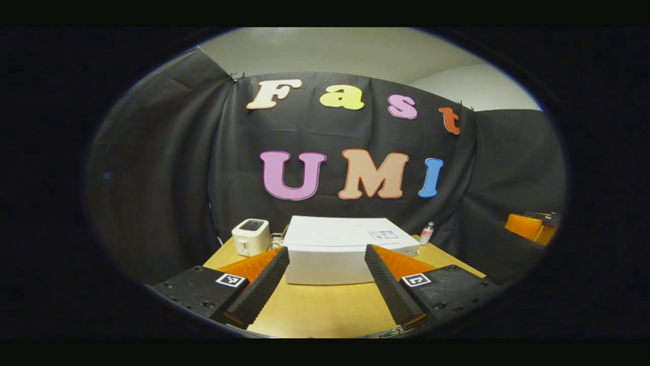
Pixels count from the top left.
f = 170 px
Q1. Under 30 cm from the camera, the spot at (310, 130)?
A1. No

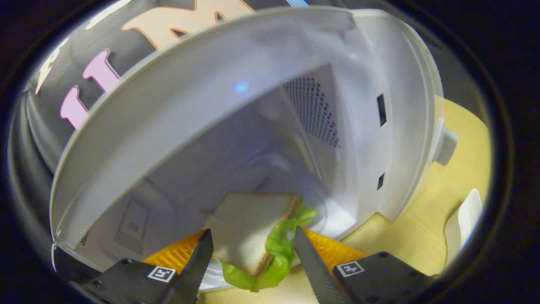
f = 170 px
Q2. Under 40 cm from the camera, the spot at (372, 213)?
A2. Yes

